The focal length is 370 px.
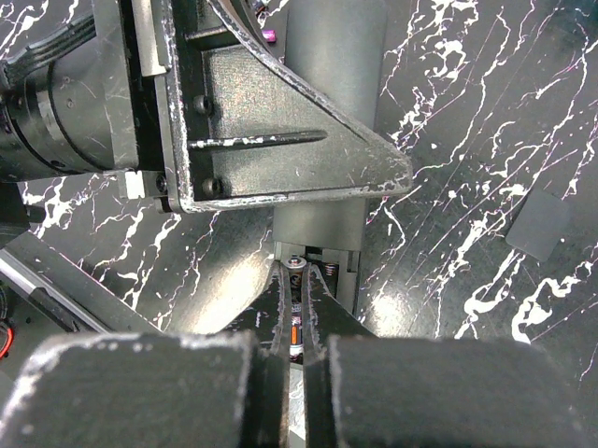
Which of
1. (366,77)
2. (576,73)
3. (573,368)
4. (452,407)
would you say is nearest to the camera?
(452,407)

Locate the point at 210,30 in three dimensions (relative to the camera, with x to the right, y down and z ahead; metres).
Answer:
(-0.032, -0.069, 0.126)

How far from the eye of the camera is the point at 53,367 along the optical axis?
0.03 metres

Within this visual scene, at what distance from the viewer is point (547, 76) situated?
1.101 ft

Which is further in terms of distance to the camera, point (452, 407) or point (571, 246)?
point (571, 246)

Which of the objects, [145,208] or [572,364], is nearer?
[572,364]

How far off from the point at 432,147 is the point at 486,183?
0.06m

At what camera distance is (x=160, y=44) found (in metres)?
0.12

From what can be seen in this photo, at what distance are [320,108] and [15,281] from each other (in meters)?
0.42

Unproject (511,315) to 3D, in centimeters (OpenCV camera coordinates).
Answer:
(17.9, 7.5, 31.0)

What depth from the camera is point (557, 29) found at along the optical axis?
1.118 feet

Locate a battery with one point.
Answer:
(297, 334)

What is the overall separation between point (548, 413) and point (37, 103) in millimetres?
184

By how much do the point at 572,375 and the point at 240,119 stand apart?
1.096 ft

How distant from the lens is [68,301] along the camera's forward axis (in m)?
0.38

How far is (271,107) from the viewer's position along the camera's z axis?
0.439 feet

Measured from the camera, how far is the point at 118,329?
36.7 centimetres

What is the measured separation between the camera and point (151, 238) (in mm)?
372
